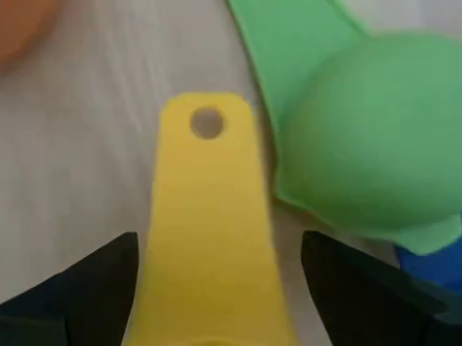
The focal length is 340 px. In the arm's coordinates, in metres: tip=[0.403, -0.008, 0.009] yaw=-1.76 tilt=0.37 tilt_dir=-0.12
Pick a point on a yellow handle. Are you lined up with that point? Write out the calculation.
Yellow handle: at (209, 324)
Spot straight below the gripper: (219, 245)
Offset right in the image ≈ -0.004 m
Offset up in the image ≈ -0.015 m
Image right, in the arm's axes = (cos(yaw), sin(yaw)) = (cos(-1.76), sin(-1.76)) = (-0.188, -0.982)
Image up, in the arm's axes = (-sin(yaw), cos(yaw)) = (0.982, -0.188)
Move = offset right × image right + offset up × image up = -0.004 × (-0.188, -0.982) + (-0.015) × (0.982, -0.188) = (-0.014, 0.007) m
Target = tip + move = (0.403, -0.008) + (-0.014, 0.007) = (0.389, -0.001) m
Distance to move = √((-0.014)² + 0.007²) = 0.016 m
Lined up (within 0.02 m)? 0.016 < 0.02, so yes
